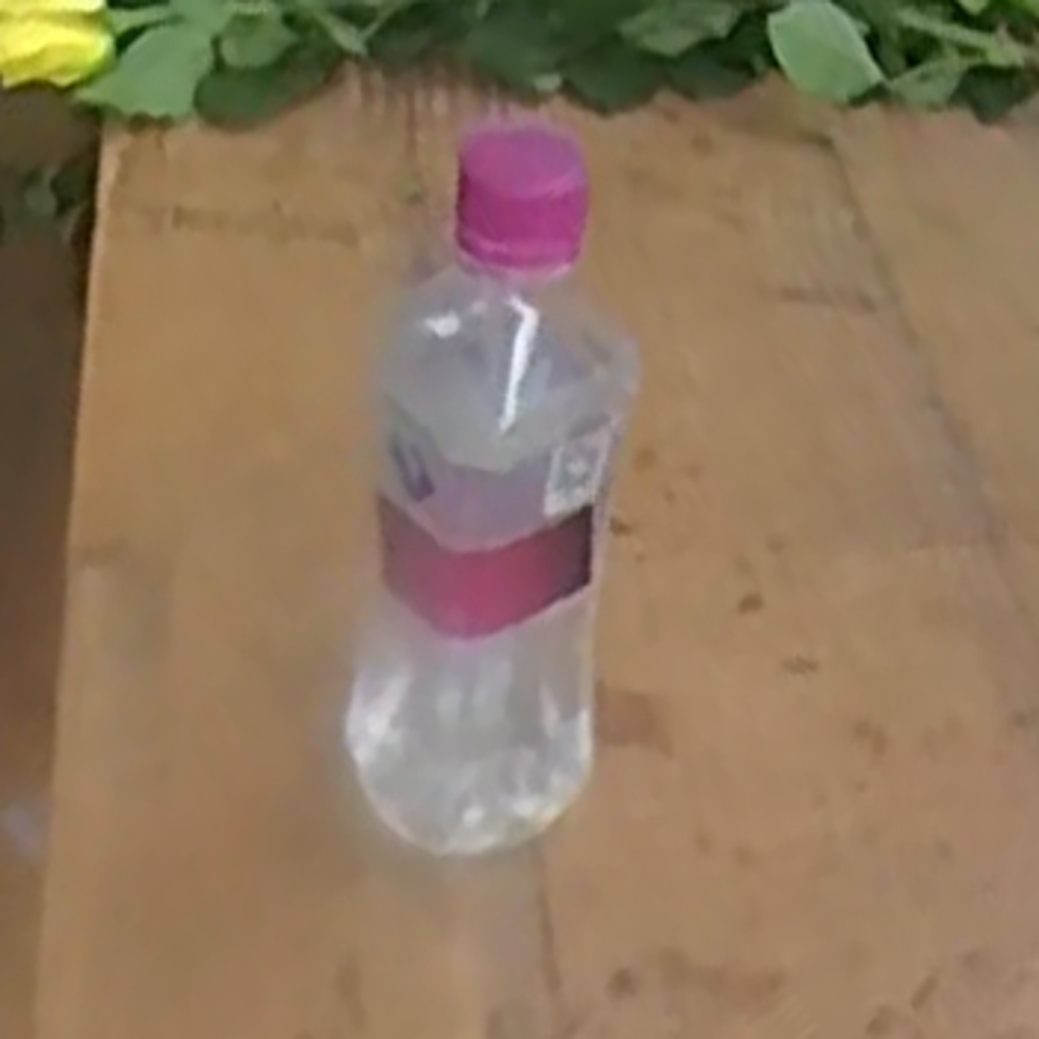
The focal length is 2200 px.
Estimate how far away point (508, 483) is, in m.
0.513
